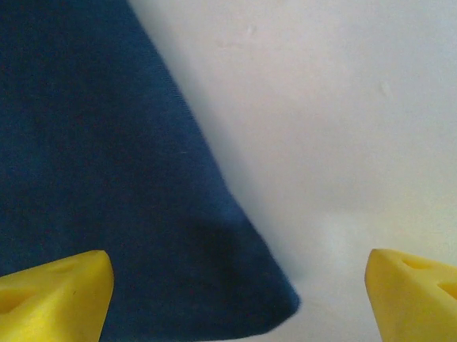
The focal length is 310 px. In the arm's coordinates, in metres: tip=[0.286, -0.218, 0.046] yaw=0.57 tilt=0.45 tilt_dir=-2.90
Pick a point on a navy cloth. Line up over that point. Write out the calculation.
Navy cloth: at (96, 160)
Going straight down, the gripper lands at: (268, 223)
Error right in the picture ≈ -0.068 m
Error up in the picture ≈ 0.021 m
Picture right, in the arm's axes = (cos(yaw), sin(yaw)) = (cos(0.57), sin(0.57)) = (0.842, 0.540)
Picture up, in the arm's axes = (-sin(yaw), cos(yaw)) = (-0.540, 0.842)
Move = error right × picture right + error up × picture up = -0.068 × (0.842, 0.540) + 0.021 × (-0.540, 0.842) = (-0.069, -0.019) m
Goal = tip + move = (0.286, -0.218) + (-0.069, -0.019) = (0.217, -0.237) m
Length of the move = √((-0.069)² + (-0.019)²) = 0.072 m
Lined up before moving (within 0.02 m)? 0.072 ≥ 0.02, so no
